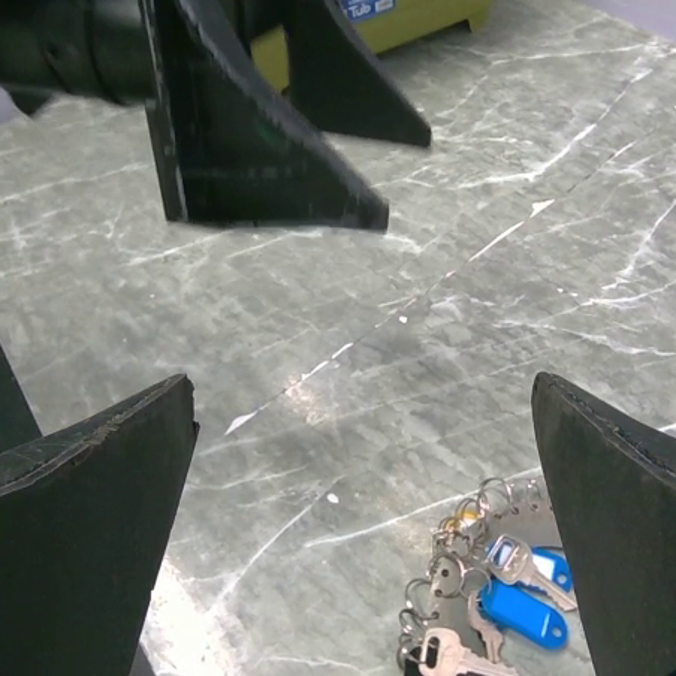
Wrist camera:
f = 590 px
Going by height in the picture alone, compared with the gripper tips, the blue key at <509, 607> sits lower.
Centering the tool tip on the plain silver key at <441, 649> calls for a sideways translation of 3.6 centimeters right.
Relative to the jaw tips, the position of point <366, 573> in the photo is lower.
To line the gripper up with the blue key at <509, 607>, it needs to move 7.4 centimeters right.
